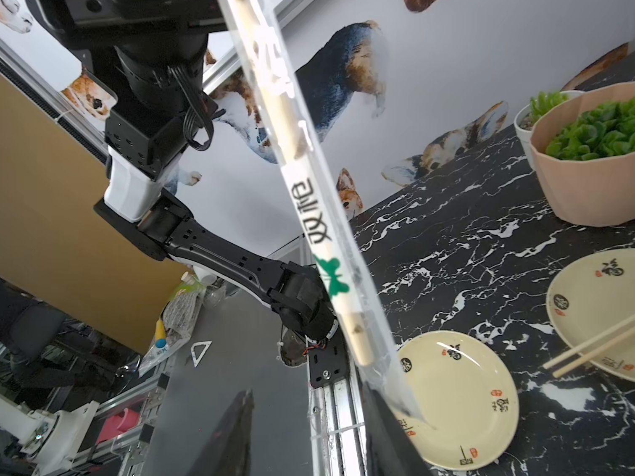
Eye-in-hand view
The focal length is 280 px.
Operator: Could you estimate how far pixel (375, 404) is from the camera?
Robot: 8.6 cm
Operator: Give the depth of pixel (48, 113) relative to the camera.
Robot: 51.6 cm
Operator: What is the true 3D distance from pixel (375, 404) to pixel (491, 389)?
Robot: 33.0 cm
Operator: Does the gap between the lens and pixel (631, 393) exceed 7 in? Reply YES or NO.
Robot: YES
